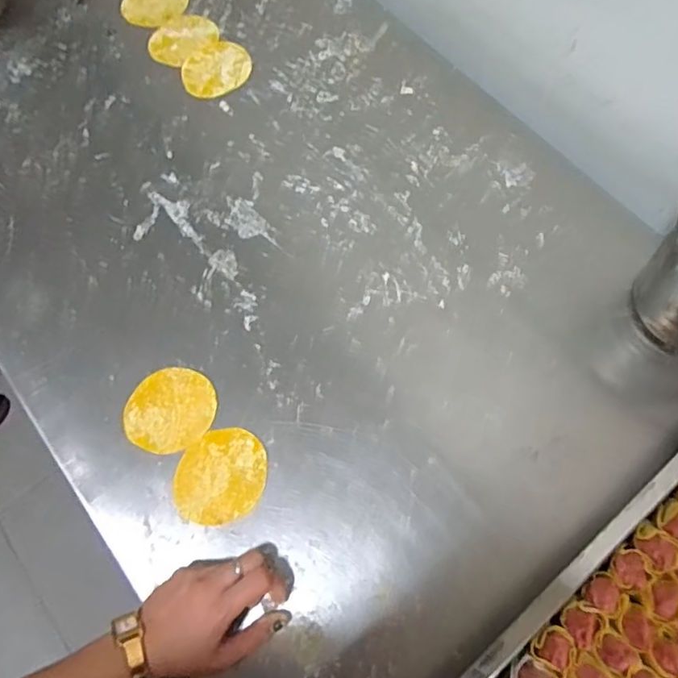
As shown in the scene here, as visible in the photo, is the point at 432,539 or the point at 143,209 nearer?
the point at 432,539

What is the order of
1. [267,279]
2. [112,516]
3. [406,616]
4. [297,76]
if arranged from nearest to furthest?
1. [406,616]
2. [112,516]
3. [267,279]
4. [297,76]

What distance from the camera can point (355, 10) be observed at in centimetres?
71.3

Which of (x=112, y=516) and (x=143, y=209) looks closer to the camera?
(x=112, y=516)

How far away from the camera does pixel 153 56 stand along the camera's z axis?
711mm

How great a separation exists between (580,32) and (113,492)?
2.099 feet

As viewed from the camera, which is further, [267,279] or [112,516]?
[267,279]

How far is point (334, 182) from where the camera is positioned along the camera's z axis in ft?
2.059

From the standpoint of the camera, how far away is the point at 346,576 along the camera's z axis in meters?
0.487

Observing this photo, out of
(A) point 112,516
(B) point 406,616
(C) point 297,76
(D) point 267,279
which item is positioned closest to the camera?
(B) point 406,616

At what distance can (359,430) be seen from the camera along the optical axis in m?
0.530

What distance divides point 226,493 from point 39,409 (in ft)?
0.671

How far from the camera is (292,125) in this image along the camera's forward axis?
26.07 inches

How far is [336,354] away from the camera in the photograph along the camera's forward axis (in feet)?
1.825

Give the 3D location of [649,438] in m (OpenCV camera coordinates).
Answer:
(0.290, 0.093, 0.511)

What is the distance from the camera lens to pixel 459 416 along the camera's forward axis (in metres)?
0.523

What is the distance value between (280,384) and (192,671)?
24.4 centimetres

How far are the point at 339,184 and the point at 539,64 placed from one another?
0.253m

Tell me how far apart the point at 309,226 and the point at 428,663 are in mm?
426

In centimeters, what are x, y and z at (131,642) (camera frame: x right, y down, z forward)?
(-15.7, 23.0, 44.3)

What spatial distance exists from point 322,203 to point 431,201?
119mm

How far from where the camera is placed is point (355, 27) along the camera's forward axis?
0.705 meters

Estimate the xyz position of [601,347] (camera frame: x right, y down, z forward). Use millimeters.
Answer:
(259, 8, 541)
